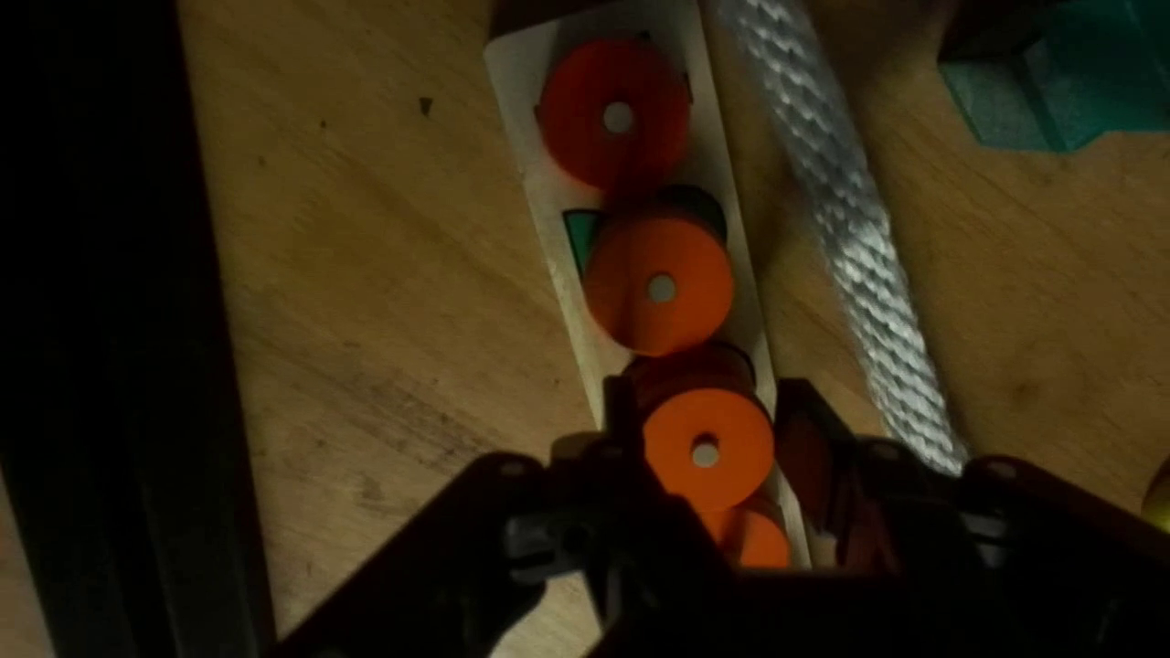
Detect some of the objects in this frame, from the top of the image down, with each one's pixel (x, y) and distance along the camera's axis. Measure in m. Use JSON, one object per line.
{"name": "wooden peg board", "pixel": [519, 63], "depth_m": 0.168}
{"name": "teal plastic part", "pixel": [1040, 75], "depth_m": 0.144}
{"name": "white braided rope", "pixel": [809, 111], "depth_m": 0.169}
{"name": "teal plastic part", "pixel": [582, 226], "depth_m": 0.176}
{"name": "black bar", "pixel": [123, 455], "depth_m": 0.196}

